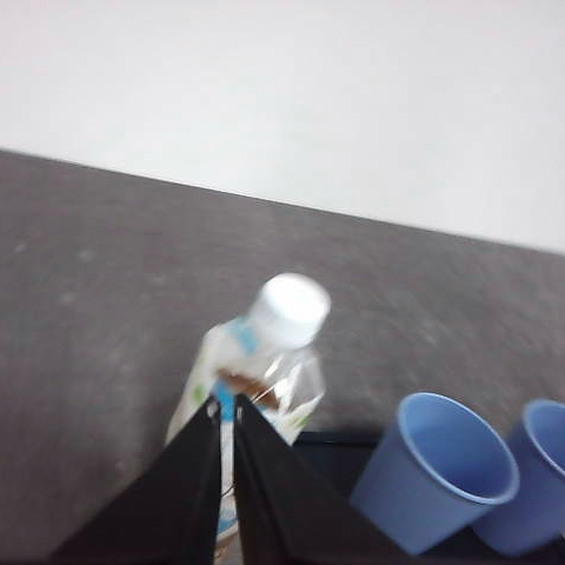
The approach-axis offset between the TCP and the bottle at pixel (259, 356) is 11.0 cm.
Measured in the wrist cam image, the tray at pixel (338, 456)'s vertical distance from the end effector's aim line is 22.8 cm down.
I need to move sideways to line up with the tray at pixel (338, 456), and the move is 9.3 cm right.
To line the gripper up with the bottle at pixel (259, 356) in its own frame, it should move 1.3 cm right and 4.5 cm down.
